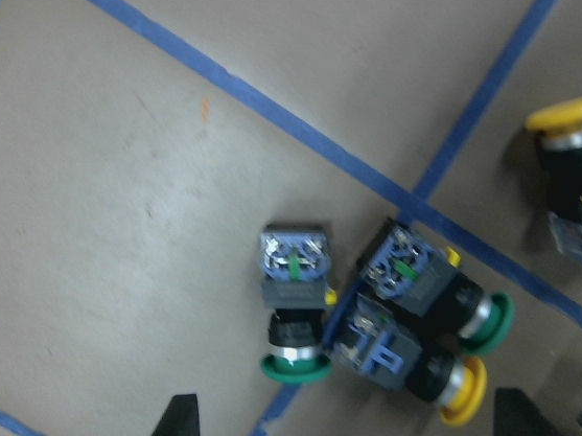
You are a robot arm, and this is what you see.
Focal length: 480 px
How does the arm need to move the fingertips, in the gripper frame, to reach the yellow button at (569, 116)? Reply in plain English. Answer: About 11.1 cm to the right, 10.2 cm up and 7.9 cm forward.
